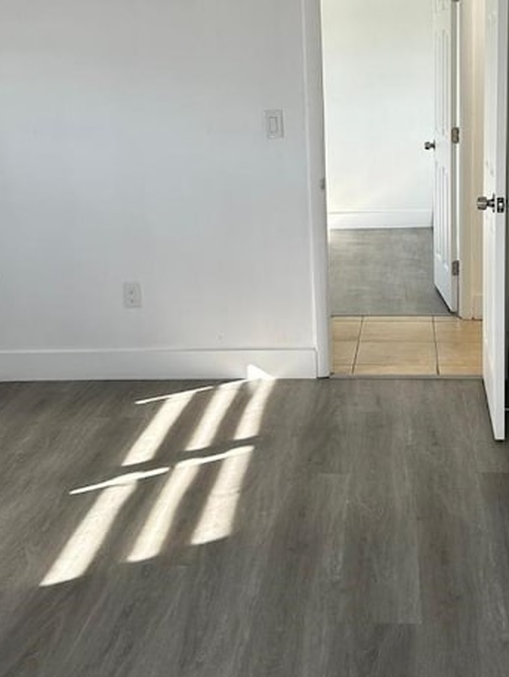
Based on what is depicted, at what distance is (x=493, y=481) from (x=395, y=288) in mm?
2680

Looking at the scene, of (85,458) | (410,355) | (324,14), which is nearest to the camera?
(85,458)

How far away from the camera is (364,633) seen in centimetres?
246

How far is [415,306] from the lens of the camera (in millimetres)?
5401

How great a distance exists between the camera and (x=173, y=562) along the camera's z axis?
2.86m

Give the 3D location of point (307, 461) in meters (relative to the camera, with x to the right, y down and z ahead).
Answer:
(0.20, 0.46, 3.48)

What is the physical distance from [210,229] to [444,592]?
7.07ft

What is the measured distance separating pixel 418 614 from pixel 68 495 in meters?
1.38

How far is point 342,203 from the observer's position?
7.71 metres

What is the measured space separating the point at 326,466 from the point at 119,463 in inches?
31.5

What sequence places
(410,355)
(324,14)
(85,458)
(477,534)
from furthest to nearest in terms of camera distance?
1. (324,14)
2. (410,355)
3. (85,458)
4. (477,534)

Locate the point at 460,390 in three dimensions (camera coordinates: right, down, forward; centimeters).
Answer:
(92, 23, 408)

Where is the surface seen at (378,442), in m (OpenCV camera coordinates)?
(0.48, 0.40, 3.61)

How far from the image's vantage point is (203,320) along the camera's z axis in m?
4.37

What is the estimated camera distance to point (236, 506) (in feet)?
10.4

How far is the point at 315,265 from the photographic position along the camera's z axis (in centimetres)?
422

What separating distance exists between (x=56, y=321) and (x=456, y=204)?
88.5 inches

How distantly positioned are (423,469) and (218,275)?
1444 millimetres

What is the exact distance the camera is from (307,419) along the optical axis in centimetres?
388

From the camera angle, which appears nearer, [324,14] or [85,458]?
[85,458]

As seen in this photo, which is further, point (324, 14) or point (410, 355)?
point (324, 14)

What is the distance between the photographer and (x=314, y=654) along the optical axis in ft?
7.84

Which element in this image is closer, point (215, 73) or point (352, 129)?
point (215, 73)
